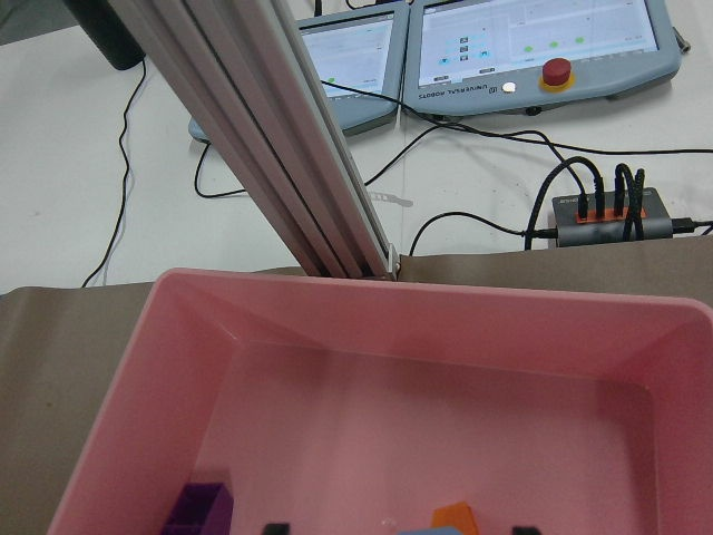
Input: What's the camera depth reading for the point at (324, 262), in centimeters?
Output: ~37.5 centimeters.
Input: Estimate the camera's range to the point at (530, 424). Give it in centimeters.
Output: ~32.8 centimeters.
Input: Range to the point at (216, 256), in centimeters?
Output: ~62.6 centimeters.
Input: How much distance separates the camera from the point at (537, 123), in centimeters?
Output: ~58.7 centimeters.
Input: I need to know which of the point at (42, 319) and the point at (630, 320) is farther from the camera.
Output: The point at (42, 319).
Input: Calculate the distance from the point at (630, 320) to the point at (42, 319). Give it in centimeters.
Output: ~50.6 centimeters.
Input: What depth would a depth sensor at the camera report for the point at (192, 163), in centimeters?
Output: ~73.2 centimeters.
Input: what is distance between the point at (192, 163) and the point at (537, 123)
Give it in centimeters.
Output: ~46.4 centimeters.
